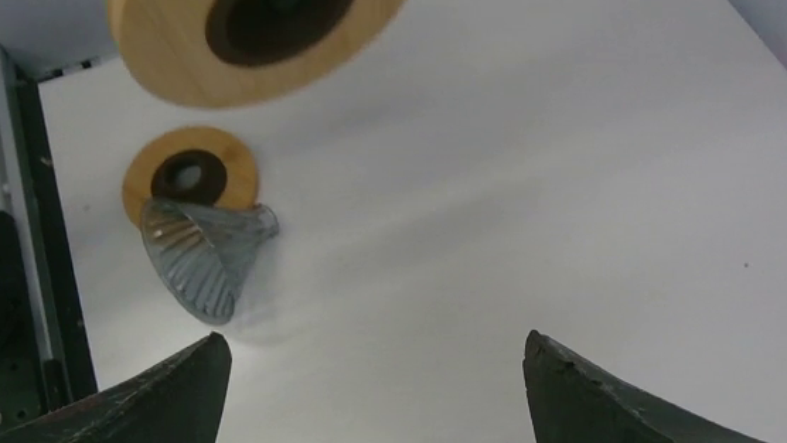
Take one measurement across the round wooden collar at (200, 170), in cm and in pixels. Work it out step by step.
Actual size ≈ 11.7 cm
Endpoints: (124, 182), (254, 162)
Apparent size = √((254 − 124)² + (182 − 162)²) = 132 px
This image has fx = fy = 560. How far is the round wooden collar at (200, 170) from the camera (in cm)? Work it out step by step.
Distance from the camera = focal length × actual size / apparent size = 560 × 11.7 / 132 = 49.6 cm
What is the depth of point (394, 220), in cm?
48.9
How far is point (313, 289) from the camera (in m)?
0.467
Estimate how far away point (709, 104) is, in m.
0.530
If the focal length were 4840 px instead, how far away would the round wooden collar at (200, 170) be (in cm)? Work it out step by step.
Distance from the camera = focal length × actual size / apparent size = 4840 × 11.7 / 132 = 429.0 cm
